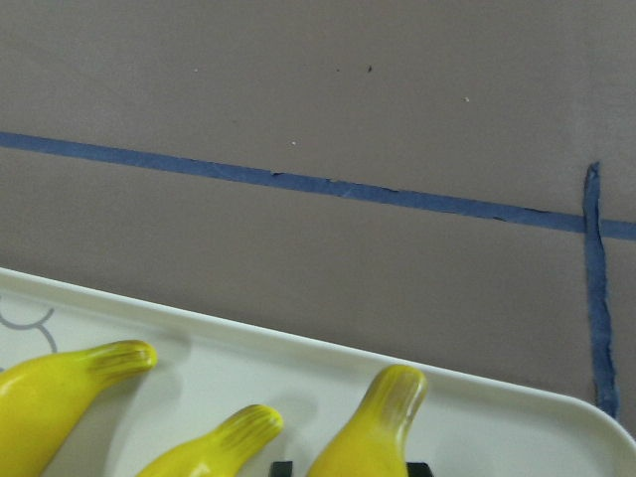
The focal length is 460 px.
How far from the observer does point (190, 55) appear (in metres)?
0.29

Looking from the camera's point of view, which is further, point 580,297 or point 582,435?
point 580,297

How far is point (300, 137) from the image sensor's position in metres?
0.26

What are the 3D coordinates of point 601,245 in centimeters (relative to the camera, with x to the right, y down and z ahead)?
(14.0, 0.2, 22.8)

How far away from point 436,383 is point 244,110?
0.594ft

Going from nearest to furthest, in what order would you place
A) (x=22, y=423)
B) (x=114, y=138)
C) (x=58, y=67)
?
(x=22, y=423) < (x=114, y=138) < (x=58, y=67)

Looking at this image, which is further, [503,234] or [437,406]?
[503,234]

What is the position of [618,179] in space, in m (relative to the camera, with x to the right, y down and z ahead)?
(0.159, -0.033, 0.243)

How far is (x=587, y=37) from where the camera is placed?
286mm

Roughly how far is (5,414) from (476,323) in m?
0.20

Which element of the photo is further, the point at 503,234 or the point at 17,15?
the point at 17,15

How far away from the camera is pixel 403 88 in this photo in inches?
10.76

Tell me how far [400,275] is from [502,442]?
0.08 m

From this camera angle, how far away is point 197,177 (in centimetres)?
25.2

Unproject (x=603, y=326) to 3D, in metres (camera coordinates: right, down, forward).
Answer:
(0.131, 0.039, 0.211)

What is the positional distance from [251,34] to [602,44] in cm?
21.9

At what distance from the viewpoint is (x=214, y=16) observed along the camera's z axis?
0.30 m

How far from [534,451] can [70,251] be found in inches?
9.25

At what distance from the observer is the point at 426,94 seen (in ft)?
0.89

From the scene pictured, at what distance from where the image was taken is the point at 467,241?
23.1 cm

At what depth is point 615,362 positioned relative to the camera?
0.672ft

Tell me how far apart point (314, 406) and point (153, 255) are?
0.11m

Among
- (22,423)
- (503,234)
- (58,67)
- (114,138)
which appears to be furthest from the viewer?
(58,67)
